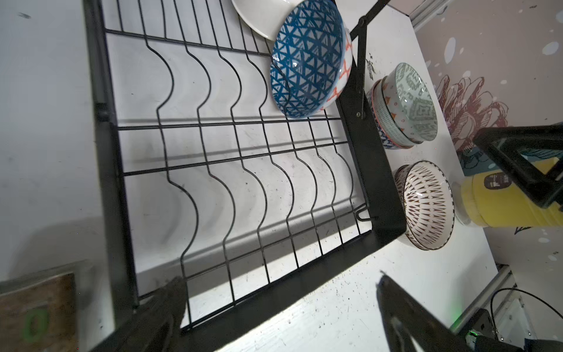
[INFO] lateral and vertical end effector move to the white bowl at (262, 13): 1.8 centimetres to the left, 14.0 centimetres up
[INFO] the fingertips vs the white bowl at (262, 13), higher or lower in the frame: Lower
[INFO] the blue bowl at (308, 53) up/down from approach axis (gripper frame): 10.1 centimetres up
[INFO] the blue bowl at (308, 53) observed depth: 26.6 centimetres
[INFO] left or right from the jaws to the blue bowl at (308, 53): Right
